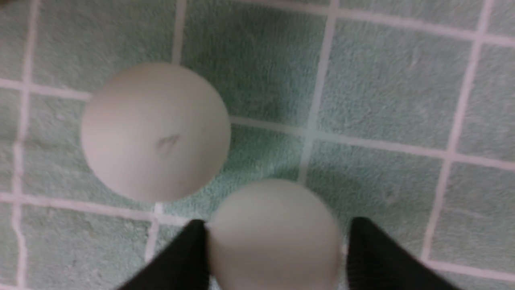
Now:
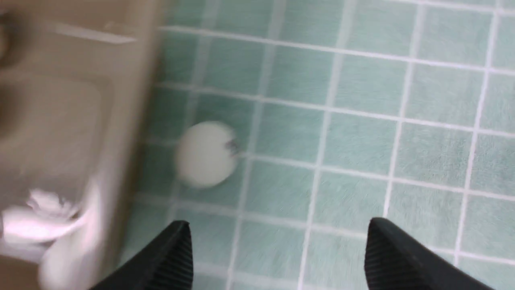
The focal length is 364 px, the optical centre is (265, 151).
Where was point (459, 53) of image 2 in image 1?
out of view
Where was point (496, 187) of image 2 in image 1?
out of view
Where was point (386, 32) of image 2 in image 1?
out of view
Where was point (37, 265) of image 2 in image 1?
out of view
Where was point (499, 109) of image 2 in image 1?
out of view
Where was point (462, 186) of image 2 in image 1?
out of view
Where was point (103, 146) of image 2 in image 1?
out of view
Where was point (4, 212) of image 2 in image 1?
out of view
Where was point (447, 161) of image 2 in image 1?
out of view
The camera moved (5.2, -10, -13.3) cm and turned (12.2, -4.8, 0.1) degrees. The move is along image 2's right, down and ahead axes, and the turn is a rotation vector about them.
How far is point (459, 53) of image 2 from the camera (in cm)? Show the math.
In image 1: out of view, so can't triangulate
Depth by eye ~ 24.3 cm
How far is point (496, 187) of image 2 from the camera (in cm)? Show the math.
In image 1: out of view, so can't triangulate
Depth by eye ~ 23.5 cm
